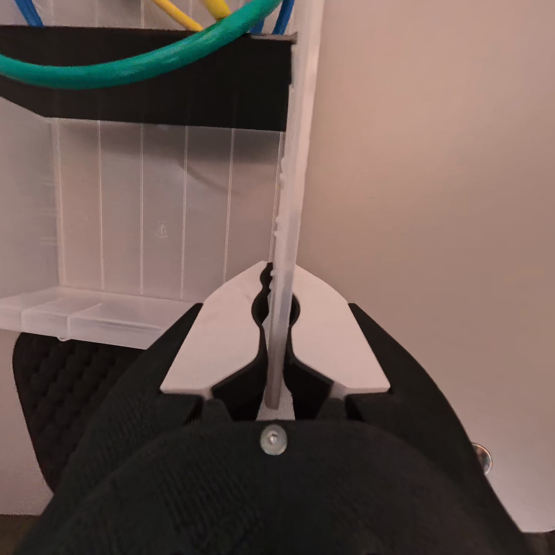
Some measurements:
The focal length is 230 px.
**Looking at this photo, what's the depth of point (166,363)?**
2.8 in

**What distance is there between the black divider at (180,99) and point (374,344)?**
6.2 in

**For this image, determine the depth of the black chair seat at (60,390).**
7.5 in

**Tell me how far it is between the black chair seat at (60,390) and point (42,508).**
6.3 in

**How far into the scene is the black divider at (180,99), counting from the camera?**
5.1 in

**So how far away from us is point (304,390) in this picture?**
2.8 in

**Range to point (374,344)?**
3.1 in

